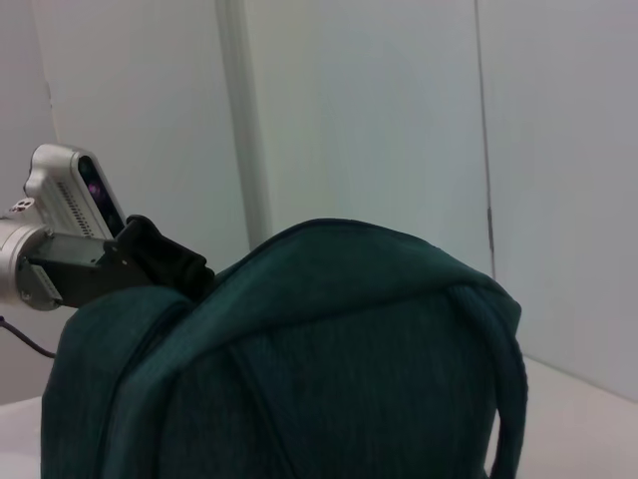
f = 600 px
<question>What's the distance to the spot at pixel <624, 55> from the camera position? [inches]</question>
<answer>17.3 in.</answer>
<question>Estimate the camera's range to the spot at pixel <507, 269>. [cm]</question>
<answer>Looks like 59.0 cm.</answer>
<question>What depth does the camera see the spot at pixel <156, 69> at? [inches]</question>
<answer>The depth is 52.0 in.</answer>
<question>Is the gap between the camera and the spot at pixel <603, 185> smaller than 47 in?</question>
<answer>Yes.</answer>
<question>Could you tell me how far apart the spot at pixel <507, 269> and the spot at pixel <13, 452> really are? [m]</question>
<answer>I'd say 0.483 m.</answer>
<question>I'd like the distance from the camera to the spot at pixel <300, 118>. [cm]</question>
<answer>I'd say 103.0 cm.</answer>
